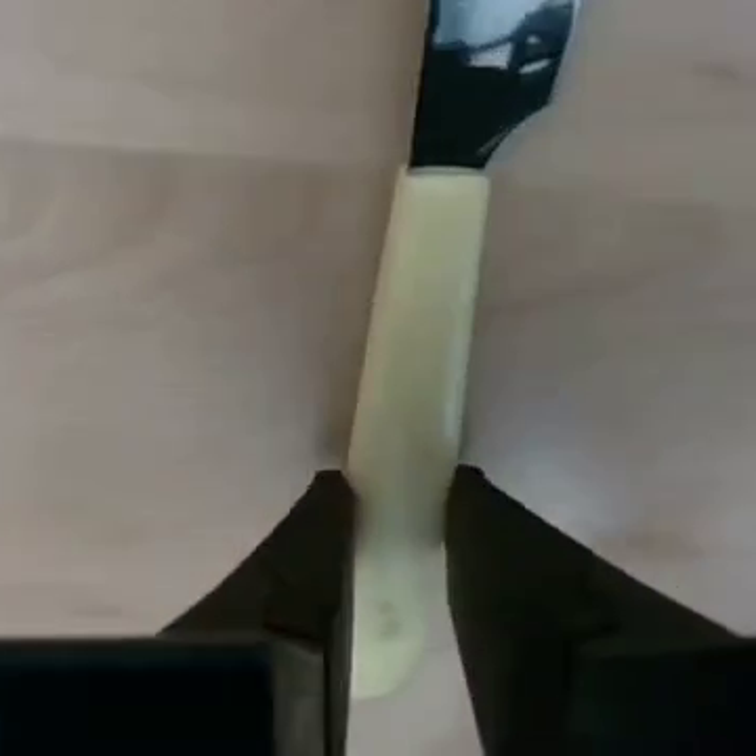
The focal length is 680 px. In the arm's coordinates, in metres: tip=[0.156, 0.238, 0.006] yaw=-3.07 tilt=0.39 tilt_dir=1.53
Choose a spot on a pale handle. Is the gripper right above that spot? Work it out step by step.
Pale handle: at (414, 376)
Where the gripper would land: (391, 498)
Offset right in the picture ≈ 0.001 m
Offset up in the picture ≈ 0.025 m
Picture right, in the arm's axes = (cos(yaw), sin(yaw)) = (cos(-3.07), sin(-3.07)) = (-0.997, -0.072)
Picture up, in the arm's axes = (-sin(yaw), cos(yaw)) = (0.072, -0.997)
Move = offset right · picture right + offset up · picture up = 0.001 · (-0.997, -0.072) + 0.025 · (0.072, -0.997) = (0.001, -0.025) m
Goal = tip + move = (0.156, 0.238) + (0.001, -0.025) = (0.157, 0.213) m
Distance to move = √(0.001² + (-0.025)²) = 0.025 m
Lined up (within 0.02 m)? 0.025 ≥ 0.02, so no
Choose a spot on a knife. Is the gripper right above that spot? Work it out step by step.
Knife: at (498, 40)
Where the gripper would land: (391, 498)
Offset right in the picture ≈ 0.007 m
Offset up in the picture ≈ 0.067 m
Picture right, in the arm's axes = (cos(yaw), sin(yaw)) = (cos(-3.07), sin(-3.07)) = (-0.997, -0.072)
Picture up, in the arm's axes = (-sin(yaw), cos(yaw)) = (0.072, -0.997)
Move = offset right · picture right + offset up · picture up = 0.007 · (-0.997, -0.072) + 0.067 · (0.072, -0.997) = (-0.002, -0.067) m
Goal = tip + move = (0.156, 0.238) + (-0.002, -0.067) = (0.154, 0.171) m
Distance to move = √((-0.002)² + (-0.067)²) = 0.067 m
Lined up (within 0.02 m)? 0.067 ≥ 0.02, so no
